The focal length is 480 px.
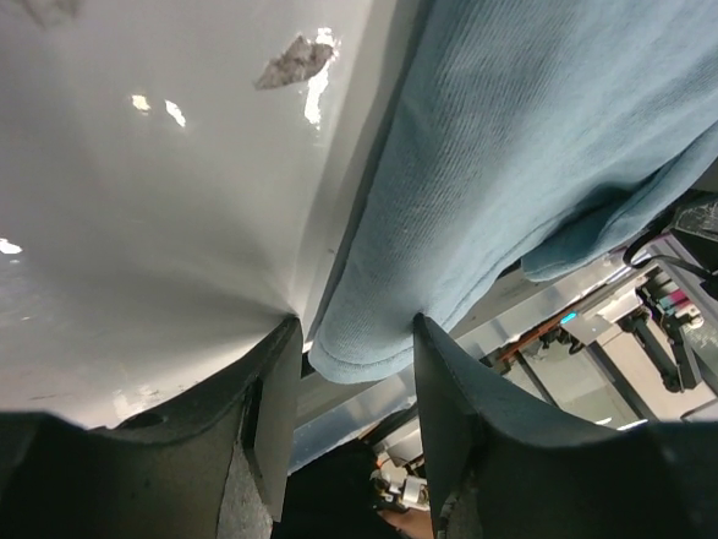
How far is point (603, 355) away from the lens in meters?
3.719

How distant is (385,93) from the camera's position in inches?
3.13

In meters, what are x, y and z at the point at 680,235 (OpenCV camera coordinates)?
(0.292, -0.031, 0.431)

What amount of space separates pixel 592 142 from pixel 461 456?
0.086 metres

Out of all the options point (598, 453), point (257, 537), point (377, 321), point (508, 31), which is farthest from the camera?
point (377, 321)

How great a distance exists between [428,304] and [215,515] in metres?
0.089

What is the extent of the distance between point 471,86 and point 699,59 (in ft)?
0.230

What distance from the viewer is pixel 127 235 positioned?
76mm

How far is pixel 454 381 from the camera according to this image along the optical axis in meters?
0.094

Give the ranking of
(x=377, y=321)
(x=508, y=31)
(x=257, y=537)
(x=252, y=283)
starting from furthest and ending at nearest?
(x=377, y=321) > (x=252, y=283) > (x=257, y=537) > (x=508, y=31)

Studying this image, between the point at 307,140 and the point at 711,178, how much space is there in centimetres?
29.6

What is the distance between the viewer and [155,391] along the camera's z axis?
141mm

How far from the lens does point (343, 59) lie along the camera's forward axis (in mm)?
68

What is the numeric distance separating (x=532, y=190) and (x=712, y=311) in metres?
0.419

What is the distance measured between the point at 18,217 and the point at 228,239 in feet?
0.119

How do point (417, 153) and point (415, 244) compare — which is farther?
point (415, 244)

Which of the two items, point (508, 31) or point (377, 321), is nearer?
point (508, 31)

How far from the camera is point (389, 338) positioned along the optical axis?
5.82 inches

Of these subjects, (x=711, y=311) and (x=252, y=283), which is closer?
(x=252, y=283)

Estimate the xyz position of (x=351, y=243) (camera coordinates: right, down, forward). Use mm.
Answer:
(-2, -7, 125)

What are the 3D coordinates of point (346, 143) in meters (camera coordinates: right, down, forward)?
(-0.002, -0.022, 0.086)

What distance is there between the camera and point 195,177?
72 millimetres

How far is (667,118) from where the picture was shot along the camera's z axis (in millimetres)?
124
